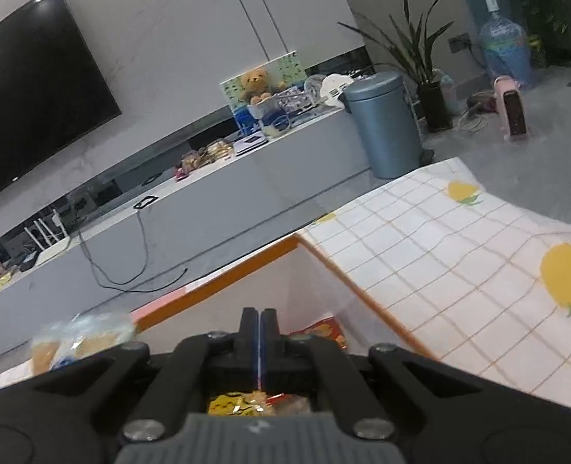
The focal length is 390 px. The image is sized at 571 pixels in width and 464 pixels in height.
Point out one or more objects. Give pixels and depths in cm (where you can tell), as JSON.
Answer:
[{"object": "yellow snack pack", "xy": [233, 405]}, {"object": "water bottle", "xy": [504, 50]}, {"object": "TV cabinet", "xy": [214, 207], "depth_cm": 154.6}, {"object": "blue bin", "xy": [381, 123], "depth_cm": 139.2}]

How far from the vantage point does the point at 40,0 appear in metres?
1.17

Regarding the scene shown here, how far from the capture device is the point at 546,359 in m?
0.25

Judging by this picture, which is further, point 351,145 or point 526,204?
point 351,145

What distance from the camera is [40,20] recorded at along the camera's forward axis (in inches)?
47.34

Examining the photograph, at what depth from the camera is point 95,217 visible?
1631 millimetres

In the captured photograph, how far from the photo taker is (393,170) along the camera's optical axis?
4.894 ft

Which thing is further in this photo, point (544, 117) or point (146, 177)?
point (146, 177)

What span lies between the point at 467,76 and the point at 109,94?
180.9 centimetres

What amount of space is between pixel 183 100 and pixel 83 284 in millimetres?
912

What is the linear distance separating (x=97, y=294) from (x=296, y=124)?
111.2cm

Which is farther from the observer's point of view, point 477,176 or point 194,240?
point 194,240

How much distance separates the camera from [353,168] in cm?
163.0

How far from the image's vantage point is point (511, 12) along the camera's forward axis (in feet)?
5.82

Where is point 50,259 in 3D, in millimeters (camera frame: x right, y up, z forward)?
(-1001, -121, 1461)

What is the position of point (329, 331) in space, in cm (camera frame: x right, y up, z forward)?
(4.2, -9.4, 36.2)

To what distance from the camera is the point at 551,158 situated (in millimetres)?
1120

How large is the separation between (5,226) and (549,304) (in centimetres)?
205.2
